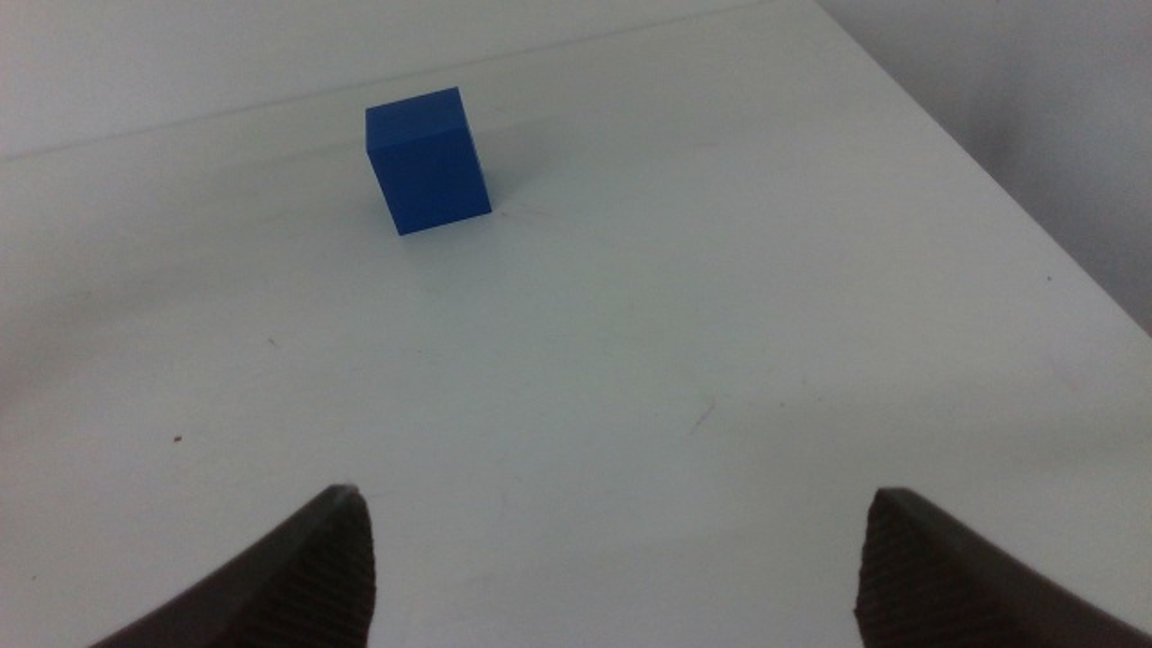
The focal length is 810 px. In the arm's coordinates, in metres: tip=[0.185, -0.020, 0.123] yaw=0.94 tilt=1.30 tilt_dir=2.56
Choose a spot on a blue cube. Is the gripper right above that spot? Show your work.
Blue cube: at (427, 159)
Where the gripper would land: below the picture
Error right in the picture ≈ -0.092 m
Error up in the picture ≈ 0.304 m
Picture right, in the arm's axes = (cos(yaw), sin(yaw)) = (cos(0.94), sin(0.94)) = (0.590, 0.808)
Picture up, in the arm's axes = (-sin(yaw), cos(yaw)) = (-0.808, 0.590)
Move = error right × picture right + error up × picture up = -0.092 × (0.590, 0.808) + 0.304 × (-0.808, 0.590) = (-0.300, 0.105) m
New position = tip + move = (0.185, -0.020) + (-0.300, 0.105) = (-0.115, 0.085) m
Length of the move = √((-0.300)² + 0.105²) = 0.318 m
Lined up (within 0.02 m)? 0.318 ≥ 0.02, so no
